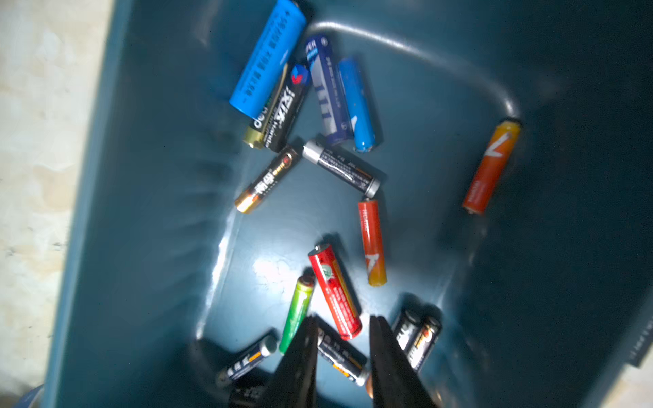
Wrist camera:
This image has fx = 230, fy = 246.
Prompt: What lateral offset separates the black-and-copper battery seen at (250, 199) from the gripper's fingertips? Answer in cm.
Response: Left by 4.9 cm.

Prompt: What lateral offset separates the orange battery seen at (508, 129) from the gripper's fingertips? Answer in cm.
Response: Right by 7.9 cm.

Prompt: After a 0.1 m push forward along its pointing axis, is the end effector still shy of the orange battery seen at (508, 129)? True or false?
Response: False.

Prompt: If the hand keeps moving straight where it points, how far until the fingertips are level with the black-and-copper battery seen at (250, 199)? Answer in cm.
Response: Roughly 4.9 cm.

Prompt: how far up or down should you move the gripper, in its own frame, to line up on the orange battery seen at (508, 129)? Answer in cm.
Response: Up by 6.7 cm.

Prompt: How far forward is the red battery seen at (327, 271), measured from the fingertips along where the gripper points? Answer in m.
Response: Roughly 0.030 m.

